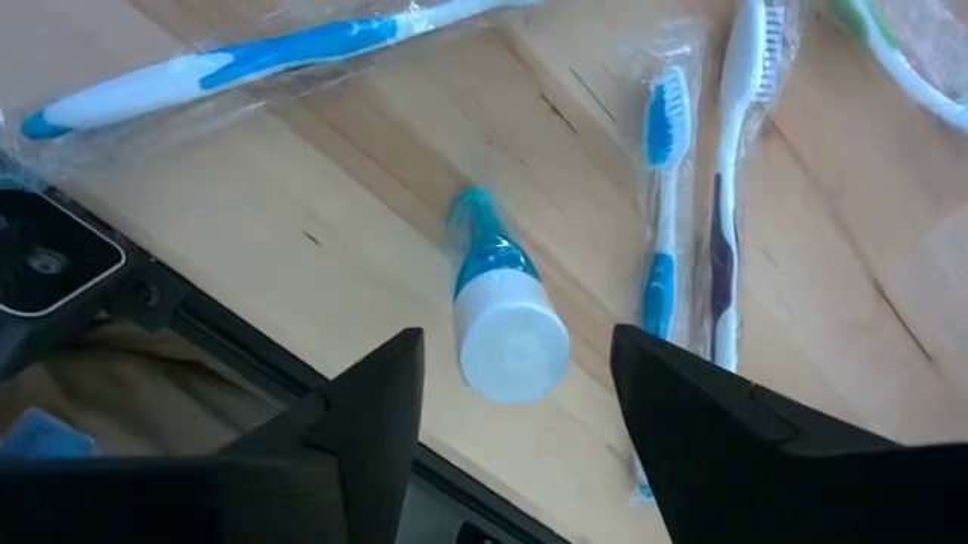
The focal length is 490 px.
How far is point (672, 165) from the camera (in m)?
0.183
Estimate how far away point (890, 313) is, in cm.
21.7
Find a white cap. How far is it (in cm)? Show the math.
Location: (499, 309)
Edge pixels: (503, 270), (520, 400)
Size in pixels = √((520 − 503)² + (400 − 270)²) = 131 px
Real size ≈ 2.8 cm
Depth = focal length × real size ÷ size in pixels = 490 × 2.8 ÷ 131 = 10.5 cm
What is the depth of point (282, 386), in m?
0.205
